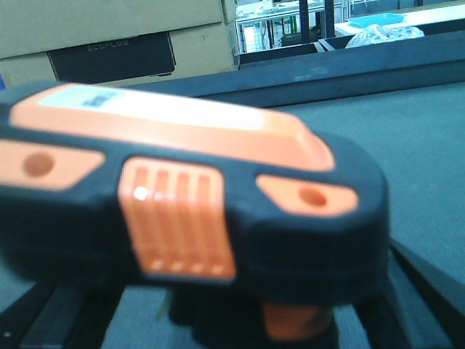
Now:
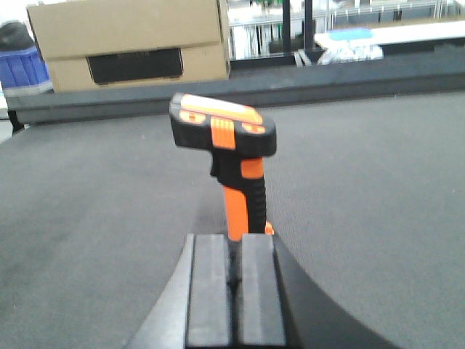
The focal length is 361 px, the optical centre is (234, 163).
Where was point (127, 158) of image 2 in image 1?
hidden
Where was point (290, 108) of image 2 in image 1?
[324, 107]
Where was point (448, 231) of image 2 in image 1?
out of view
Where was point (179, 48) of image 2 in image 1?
[167, 32]
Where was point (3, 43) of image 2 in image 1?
out of view
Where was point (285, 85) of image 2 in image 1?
[316, 75]
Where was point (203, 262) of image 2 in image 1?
out of view
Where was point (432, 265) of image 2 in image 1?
out of view
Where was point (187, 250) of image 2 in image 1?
out of view
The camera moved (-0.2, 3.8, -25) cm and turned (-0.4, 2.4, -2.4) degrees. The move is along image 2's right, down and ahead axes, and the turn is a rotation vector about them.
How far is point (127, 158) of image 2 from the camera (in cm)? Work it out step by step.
Same point in image 1: hidden, so can't triangulate
Depth by eye ≈ 71.8 cm
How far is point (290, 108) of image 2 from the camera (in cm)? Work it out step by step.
Same point in image 1: (324, 107)
Lens distortion: small
Without the rotation = (324, 107) rotated by (0.4, -2.4, 2.4) degrees = (310, 108)
Parallax in x = 310 - 290 = 20 px
Pixels from centre = 310 - 234 = 76 px
Depth = (focal length * move right - pixels from centre * move ahead) / parallax = (361 * (-0.2) - 76 * (-25)) / 20 = (-72.2 - (-1900)) / 20 = 1827.8 / 20 = 91.4 cm
